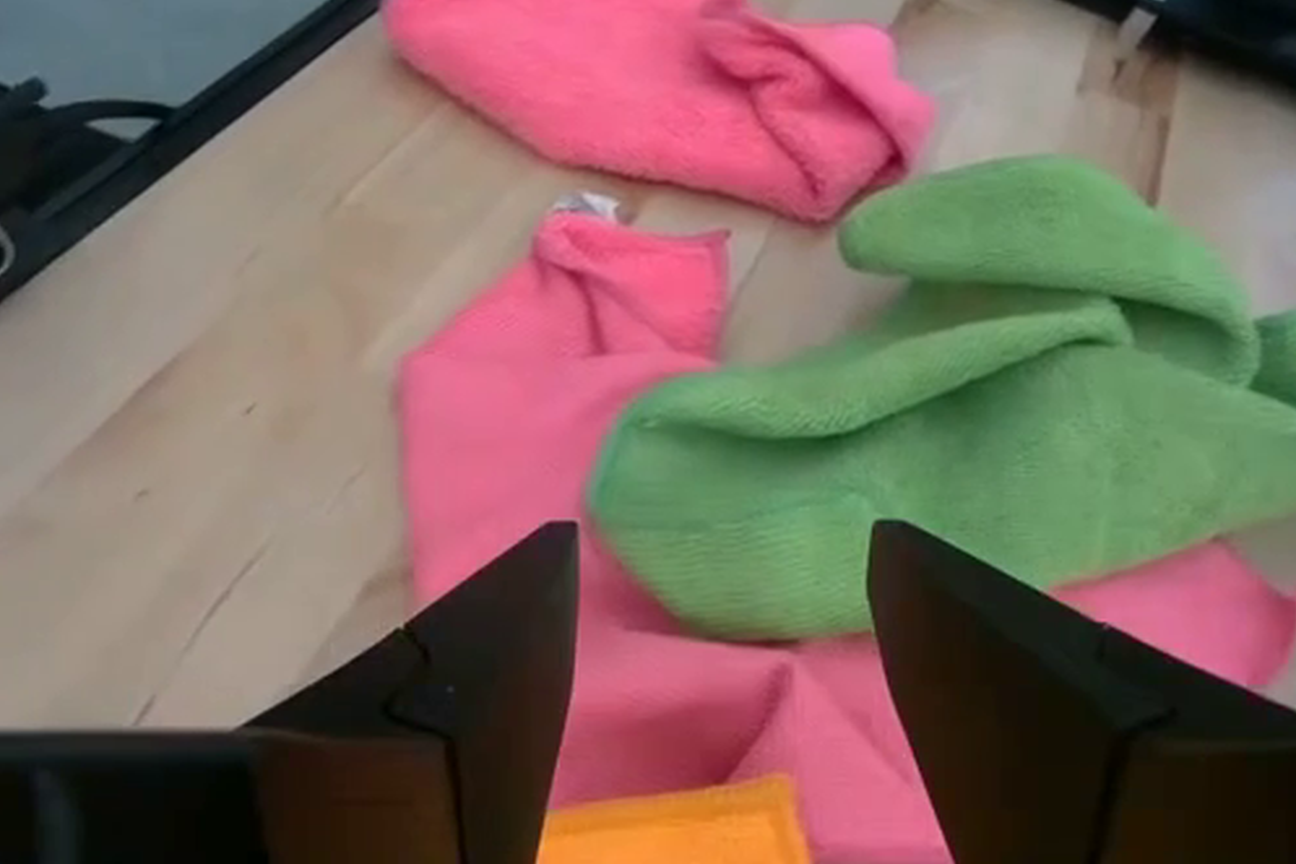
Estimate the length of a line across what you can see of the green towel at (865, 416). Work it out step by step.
Physical size ≈ 18.3 cm
Edges: (591, 491), (1244, 313)
Size in pixels = √((1244 − 591)² + (491 − 313)²) = 677 px
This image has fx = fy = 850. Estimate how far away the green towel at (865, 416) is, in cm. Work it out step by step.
Distance = focal length × physical size / size in pixels = 850 × 18.3 / 677 = 23.0 cm
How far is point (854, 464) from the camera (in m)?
0.237
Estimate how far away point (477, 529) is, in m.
0.226
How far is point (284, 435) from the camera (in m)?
0.245
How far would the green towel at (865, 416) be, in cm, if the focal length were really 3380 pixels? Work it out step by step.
Distance = focal length × physical size / size in pixels = 3380 × 18.3 / 677 = 91.4 cm
